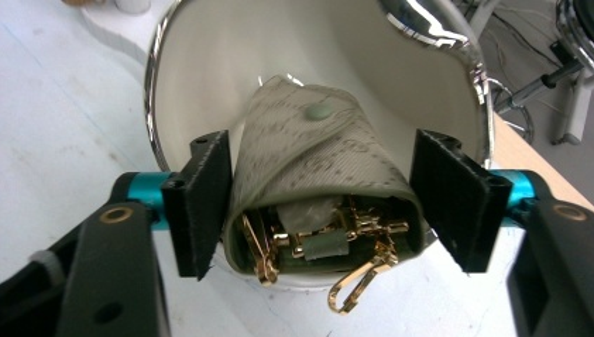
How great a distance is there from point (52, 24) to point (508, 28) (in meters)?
1.74

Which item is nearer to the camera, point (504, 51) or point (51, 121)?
point (51, 121)

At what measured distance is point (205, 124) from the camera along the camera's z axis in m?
0.13

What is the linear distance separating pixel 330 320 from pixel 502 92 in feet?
3.80

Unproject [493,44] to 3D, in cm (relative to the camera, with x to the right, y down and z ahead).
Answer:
(84.6, -53.6, 131.5)

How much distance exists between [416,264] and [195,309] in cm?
13.5

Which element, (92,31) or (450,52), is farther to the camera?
(92,31)

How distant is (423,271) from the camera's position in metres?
0.20

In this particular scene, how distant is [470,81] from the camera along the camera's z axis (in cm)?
10.1

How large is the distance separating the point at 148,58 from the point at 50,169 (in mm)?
101

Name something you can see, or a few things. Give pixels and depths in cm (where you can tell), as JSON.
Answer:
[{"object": "folded pouch", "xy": [316, 169]}, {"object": "bowl", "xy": [210, 48], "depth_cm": 12.1}]

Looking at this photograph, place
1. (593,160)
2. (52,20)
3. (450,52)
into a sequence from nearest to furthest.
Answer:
(450,52) < (52,20) < (593,160)

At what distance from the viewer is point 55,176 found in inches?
6.15

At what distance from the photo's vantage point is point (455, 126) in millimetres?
108

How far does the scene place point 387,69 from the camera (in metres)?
0.12

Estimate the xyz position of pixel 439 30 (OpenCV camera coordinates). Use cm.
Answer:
(4.7, -4.5, 10.0)

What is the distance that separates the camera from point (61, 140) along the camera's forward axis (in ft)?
0.54

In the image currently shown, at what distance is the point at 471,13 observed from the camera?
1.31 metres
